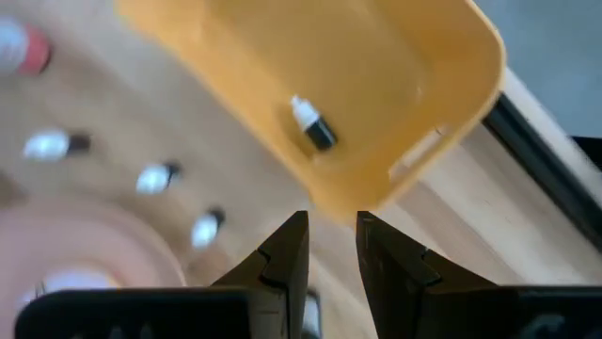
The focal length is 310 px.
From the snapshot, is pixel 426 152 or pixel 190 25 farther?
pixel 190 25

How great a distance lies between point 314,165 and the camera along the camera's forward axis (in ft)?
0.83

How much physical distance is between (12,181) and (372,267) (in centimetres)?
32.7

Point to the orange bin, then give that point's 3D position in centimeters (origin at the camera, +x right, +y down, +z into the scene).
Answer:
(376, 75), at (5.7, -7.6, 24.4)

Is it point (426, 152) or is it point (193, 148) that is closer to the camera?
point (426, 152)

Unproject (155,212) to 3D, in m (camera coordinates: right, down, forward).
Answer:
(-0.133, 0.037, 0.269)

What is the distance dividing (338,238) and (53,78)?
0.899 feet

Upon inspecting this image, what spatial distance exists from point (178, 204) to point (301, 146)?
0.12m

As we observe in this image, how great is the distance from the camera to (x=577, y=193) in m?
0.26

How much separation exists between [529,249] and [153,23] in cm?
34.3

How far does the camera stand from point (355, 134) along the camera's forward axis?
0.827 feet

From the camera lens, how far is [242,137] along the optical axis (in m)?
0.26

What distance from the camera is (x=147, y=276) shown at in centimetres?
27.0

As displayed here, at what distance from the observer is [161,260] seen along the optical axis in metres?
0.25

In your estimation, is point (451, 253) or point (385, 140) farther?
point (451, 253)

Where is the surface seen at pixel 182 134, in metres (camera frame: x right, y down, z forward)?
(-0.105, -0.031, 0.259)

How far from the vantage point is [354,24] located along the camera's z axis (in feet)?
0.78

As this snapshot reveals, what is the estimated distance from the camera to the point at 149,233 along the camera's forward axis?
0.794 ft
